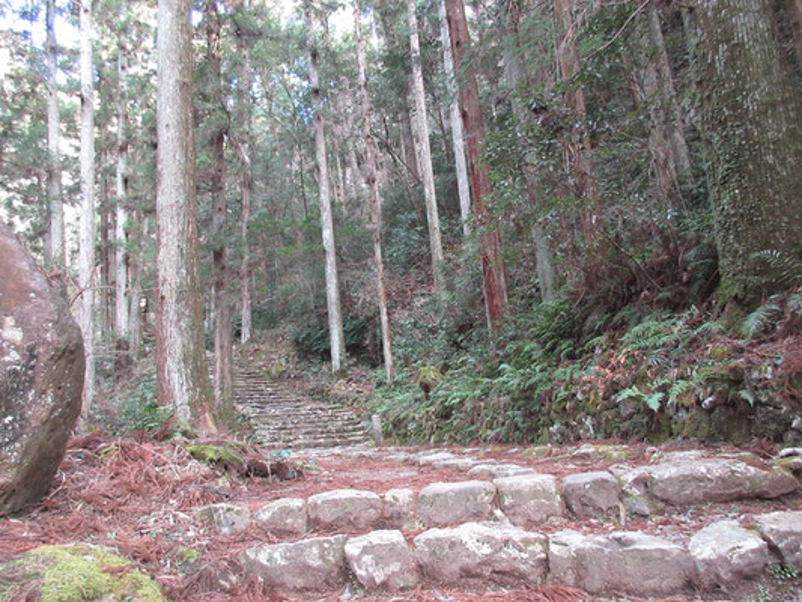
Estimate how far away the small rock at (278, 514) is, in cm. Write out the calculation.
Opposite edges: (254, 516), (307, 516)
True size ≈ 28.8 cm
Apparent size = 307 - 254 = 53 px
Focal length ≈ 490 px
Depth = focal length × true size / apparent size = 490 × 28.8 / 53 = 266.3 cm
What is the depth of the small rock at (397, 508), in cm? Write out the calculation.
Opposite edges: (402, 488), (402, 528)
True size ≈ 22.3 cm
Apparent size = 528 - 488 = 40 px
Depth = focal length × true size / apparent size = 490 × 22.3 / 40 = 273.2 cm
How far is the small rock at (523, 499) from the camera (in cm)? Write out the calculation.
Opposite edges: (497, 499), (561, 499)
True size ≈ 35.5 cm
Apparent size = 561 - 497 = 64 px
Depth = focal length × true size / apparent size = 490 × 35.5 / 64 = 271.8 cm
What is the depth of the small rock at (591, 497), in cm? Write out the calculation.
Opposite edges: (561, 492), (621, 492)
True size ≈ 32.7 cm
Apparent size = 621 - 561 = 60 px
Depth = focal length × true size / apparent size = 490 × 32.7 / 60 = 267.1 cm
